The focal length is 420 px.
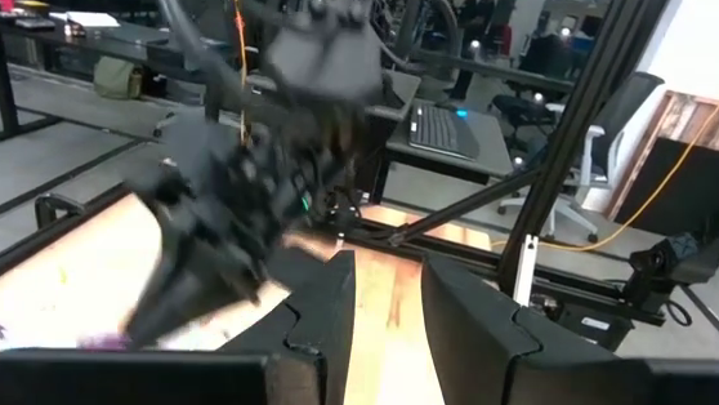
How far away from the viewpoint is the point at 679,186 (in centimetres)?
318.8

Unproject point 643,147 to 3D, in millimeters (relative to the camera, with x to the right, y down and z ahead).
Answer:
(2156, -416, 3193)

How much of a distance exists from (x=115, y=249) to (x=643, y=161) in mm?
3613

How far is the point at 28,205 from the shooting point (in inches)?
81.96

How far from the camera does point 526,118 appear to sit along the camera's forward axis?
11.890ft

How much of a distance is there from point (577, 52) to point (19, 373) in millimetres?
4092

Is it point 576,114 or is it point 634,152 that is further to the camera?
point 634,152

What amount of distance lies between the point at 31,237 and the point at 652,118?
3777mm

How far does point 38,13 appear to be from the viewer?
7.303ft

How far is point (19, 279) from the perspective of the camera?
55.1 centimetres

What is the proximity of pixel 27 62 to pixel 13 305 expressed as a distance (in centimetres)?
428.9

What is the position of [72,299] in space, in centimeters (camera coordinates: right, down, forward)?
(-38.2, 13.0, 54.2)

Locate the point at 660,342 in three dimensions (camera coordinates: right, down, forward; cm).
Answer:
(156.3, 72.8, 220.1)

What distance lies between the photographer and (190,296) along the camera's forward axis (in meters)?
0.255

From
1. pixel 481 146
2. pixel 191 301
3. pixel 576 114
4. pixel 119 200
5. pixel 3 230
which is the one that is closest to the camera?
pixel 191 301

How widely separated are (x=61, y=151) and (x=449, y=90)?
2986 millimetres

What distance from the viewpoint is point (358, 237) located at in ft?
2.625

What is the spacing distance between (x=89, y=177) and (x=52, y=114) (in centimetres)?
111.8

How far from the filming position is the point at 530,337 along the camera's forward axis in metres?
0.064

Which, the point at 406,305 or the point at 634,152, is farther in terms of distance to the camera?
the point at 634,152

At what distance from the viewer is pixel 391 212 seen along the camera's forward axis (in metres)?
0.934

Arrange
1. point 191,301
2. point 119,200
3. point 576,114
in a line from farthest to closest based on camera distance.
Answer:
point 119,200
point 576,114
point 191,301

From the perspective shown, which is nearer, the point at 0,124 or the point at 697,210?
the point at 0,124
